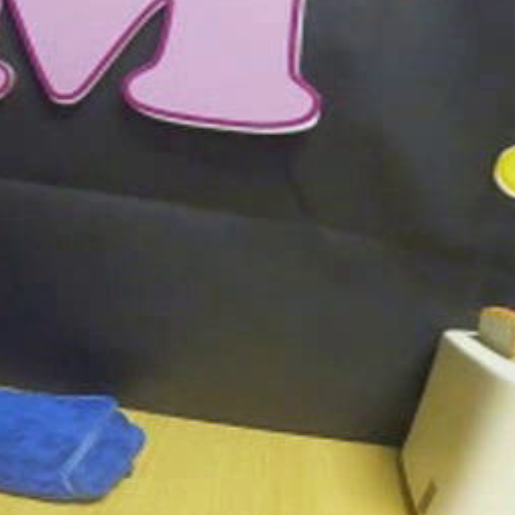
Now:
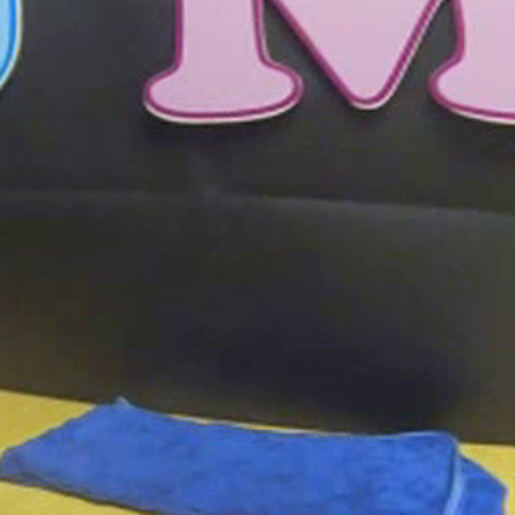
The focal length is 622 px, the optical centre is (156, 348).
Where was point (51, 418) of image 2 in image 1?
out of view
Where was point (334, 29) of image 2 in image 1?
[53, 31]
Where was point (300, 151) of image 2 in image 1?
[3, 137]
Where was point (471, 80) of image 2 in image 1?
[161, 83]
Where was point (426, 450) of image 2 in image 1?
[88, 411]
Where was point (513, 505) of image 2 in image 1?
[144, 465]
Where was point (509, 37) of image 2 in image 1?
[210, 47]
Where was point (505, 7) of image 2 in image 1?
[215, 19]
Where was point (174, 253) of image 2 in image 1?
out of view
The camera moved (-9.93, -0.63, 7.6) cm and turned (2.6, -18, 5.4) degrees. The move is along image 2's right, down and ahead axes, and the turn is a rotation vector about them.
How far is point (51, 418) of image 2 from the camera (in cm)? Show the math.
Same point in image 1: out of view, so can't triangulate
Depth ≈ 56.2 cm
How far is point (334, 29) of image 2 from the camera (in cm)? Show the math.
Same point in image 1: (53, 31)
Lens distortion: too large to triangulate
Depth ≈ 36.9 cm
